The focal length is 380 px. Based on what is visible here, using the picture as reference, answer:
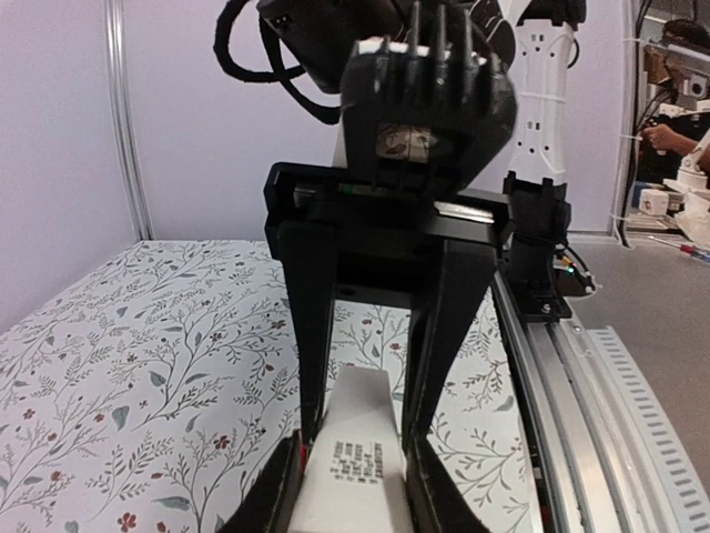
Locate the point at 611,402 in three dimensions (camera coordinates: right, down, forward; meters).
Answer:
(0.235, 0.127, 0.272)

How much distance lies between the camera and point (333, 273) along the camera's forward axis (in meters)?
0.128

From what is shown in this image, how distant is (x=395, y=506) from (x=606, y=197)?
73.5cm

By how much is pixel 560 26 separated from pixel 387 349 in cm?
40.5

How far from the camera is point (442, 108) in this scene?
0.062 meters

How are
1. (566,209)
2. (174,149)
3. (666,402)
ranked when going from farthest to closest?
(174,149) → (566,209) → (666,402)

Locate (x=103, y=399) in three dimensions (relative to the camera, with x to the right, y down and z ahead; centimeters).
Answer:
(-25.4, 14.0, 31.2)

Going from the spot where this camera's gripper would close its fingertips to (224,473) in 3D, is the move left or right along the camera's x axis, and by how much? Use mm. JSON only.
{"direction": "left", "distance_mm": 97}

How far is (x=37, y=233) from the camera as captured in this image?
19.79 inches

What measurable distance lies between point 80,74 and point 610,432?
0.970m

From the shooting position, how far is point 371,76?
60 mm

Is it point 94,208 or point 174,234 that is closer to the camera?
point 94,208

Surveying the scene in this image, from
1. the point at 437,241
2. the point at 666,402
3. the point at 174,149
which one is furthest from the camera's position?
the point at 174,149

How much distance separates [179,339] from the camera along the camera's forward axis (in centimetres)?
41.2

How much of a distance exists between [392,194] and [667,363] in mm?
388

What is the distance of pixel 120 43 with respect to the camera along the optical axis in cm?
62.5

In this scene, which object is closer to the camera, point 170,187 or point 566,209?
point 566,209

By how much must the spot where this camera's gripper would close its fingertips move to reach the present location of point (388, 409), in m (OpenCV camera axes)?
(0.014, 0.006, 0.047)

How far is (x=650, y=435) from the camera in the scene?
0.227 meters

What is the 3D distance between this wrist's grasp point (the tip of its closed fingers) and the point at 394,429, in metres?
0.035

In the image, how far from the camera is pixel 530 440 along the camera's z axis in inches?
10.42

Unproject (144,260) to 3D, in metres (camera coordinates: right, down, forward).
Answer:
(-0.397, -0.003, 0.651)

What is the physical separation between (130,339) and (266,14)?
41.6 cm

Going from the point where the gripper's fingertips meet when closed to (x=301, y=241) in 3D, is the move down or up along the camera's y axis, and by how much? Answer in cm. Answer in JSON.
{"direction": "up", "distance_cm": 5.9}

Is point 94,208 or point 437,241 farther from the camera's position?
point 94,208

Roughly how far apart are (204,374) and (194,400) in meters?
0.037

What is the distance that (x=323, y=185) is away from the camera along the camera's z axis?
0.143m
